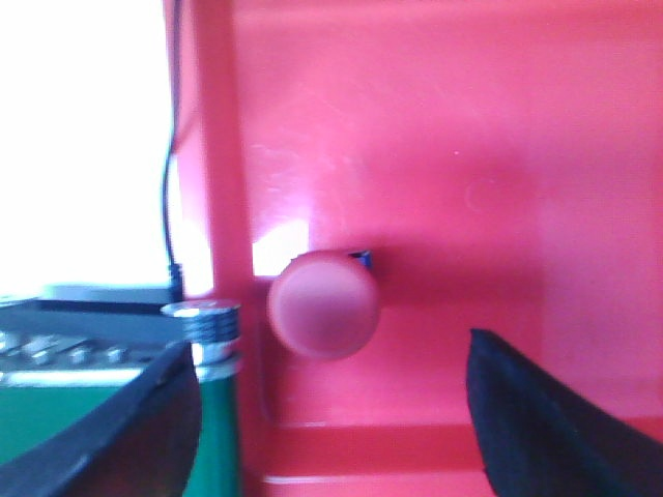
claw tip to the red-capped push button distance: 6 cm
